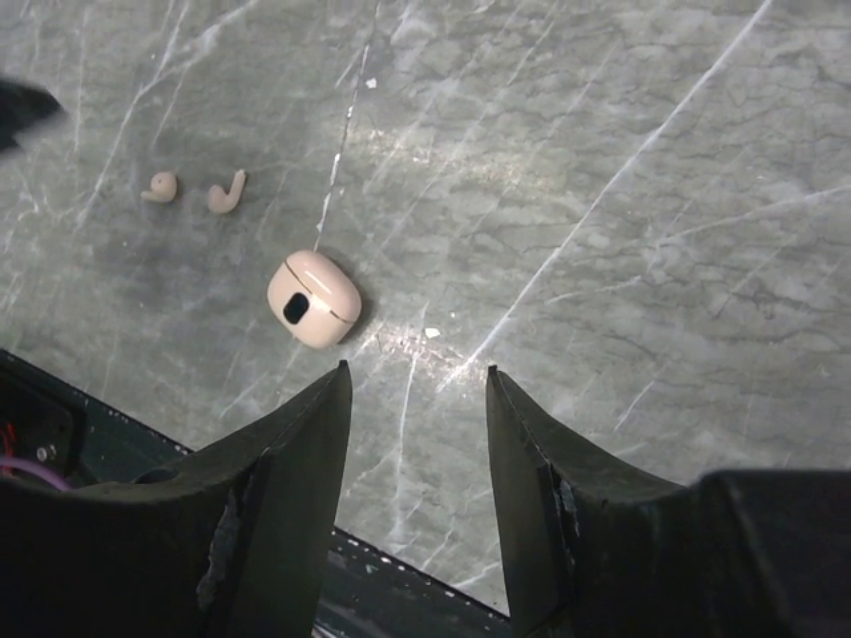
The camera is 27 centimetres above the table.
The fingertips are 13 centimetres off the table.
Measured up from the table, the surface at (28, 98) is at 12 centimetres.
